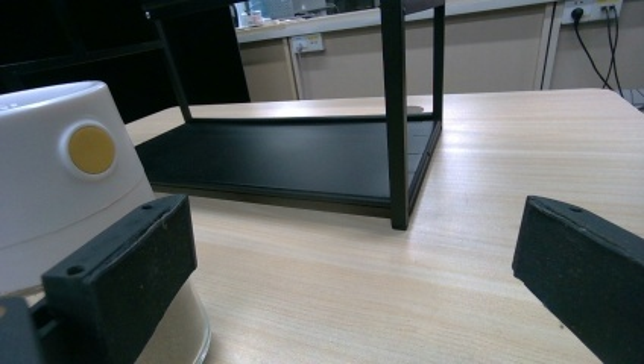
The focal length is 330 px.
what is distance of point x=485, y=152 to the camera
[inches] 17.2 in
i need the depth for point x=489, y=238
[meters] 0.286 m
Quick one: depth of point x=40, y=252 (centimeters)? 12.8 cm
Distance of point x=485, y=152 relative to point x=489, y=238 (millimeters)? 189 mm
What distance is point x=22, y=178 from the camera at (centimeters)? 11.9 cm
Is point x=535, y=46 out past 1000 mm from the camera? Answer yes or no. yes
